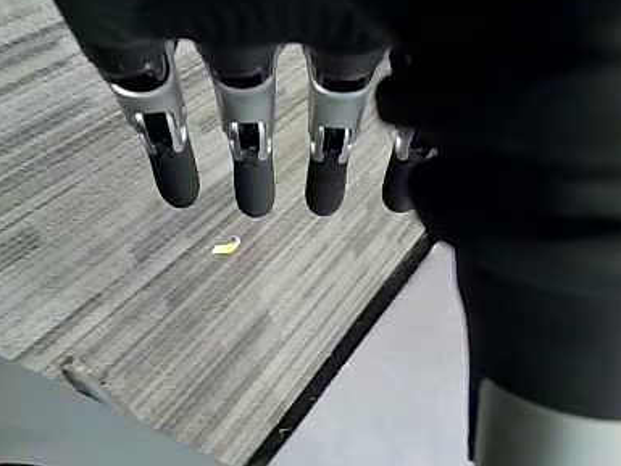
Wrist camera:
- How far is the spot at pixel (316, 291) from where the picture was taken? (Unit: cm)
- 110.4 centimeters
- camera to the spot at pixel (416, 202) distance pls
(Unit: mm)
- 71 millimeters
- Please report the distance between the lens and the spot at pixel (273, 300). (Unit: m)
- 0.999 meters
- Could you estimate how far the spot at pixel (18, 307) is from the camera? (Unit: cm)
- 64.2 centimeters
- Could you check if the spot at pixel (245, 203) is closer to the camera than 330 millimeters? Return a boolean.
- true
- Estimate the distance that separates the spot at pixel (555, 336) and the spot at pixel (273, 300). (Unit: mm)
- 953 millimeters
